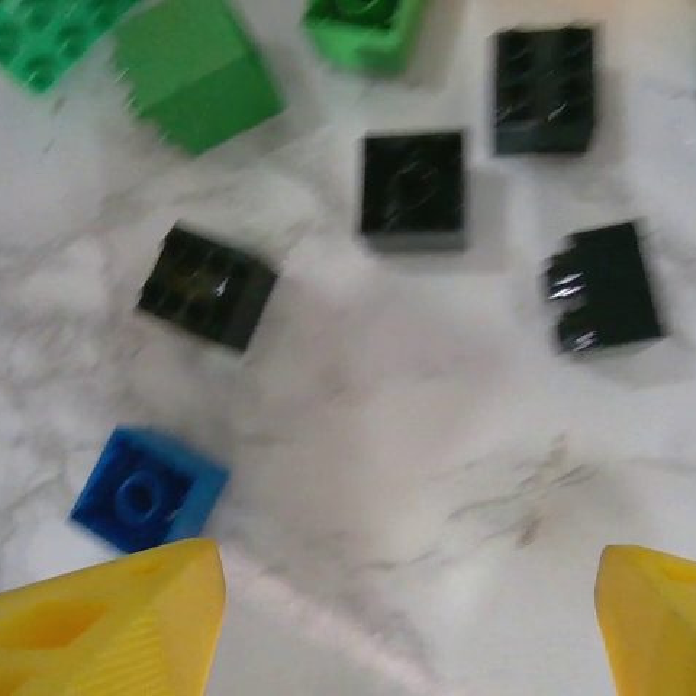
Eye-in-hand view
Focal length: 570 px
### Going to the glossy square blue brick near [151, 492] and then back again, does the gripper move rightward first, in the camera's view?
no

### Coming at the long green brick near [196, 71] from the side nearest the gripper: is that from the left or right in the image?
right

